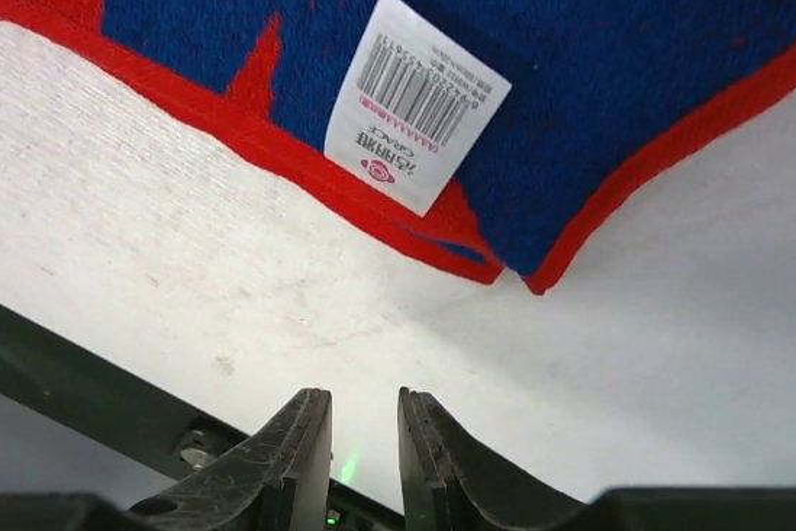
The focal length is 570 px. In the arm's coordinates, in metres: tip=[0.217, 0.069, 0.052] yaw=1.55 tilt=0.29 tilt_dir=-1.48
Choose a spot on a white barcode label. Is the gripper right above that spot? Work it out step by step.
White barcode label: pixel (418, 97)
Spot straight below the gripper: (401, 262)
Offset right in the picture ~ 0.004 m
Offset up in the picture ~ 0.065 m
Picture right, in the arm's axes = (cos(yaw), sin(yaw)) = (cos(1.55), sin(1.55)) = (0.021, 1.000)
Picture up, in the arm's axes = (-sin(yaw), cos(yaw)) = (-1.000, 0.021)
Move = offset right * picture right + offset up * picture up = 0.004 * (0.021, 1.000) + 0.065 * (-1.000, 0.021) = (-0.065, 0.005) m
New position = tip + move = (0.217, 0.069) + (-0.065, 0.005) = (0.152, 0.074) m
Distance to move = sqrt((-0.065)**2 + 0.005**2) = 0.065 m
Lined up (within 0.02 m)? 0.065 >= 0.02, so no
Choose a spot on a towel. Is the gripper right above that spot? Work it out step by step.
Towel: pixel (631, 70)
Spot straight below the gripper: (401, 262)
Offset right in the picture ~ 0.045 m
Offset up in the picture ~ 0.071 m
Picture right, in the arm's axes = (cos(yaw), sin(yaw)) = (cos(1.55), sin(1.55)) = (0.021, 1.000)
Picture up, in the arm's axes = (-sin(yaw), cos(yaw)) = (-1.000, 0.021)
Move = offset right * picture right + offset up * picture up = 0.045 * (0.021, 1.000) + 0.071 * (-1.000, 0.021) = (-0.070, 0.046) m
New position = tip + move = (0.217, 0.069) + (-0.070, 0.046) = (0.147, 0.115) m
Distance to move = sqrt((-0.070)**2 + 0.046**2) = 0.084 m
Lined up (within 0.02 m)? 0.084 >= 0.02, so no
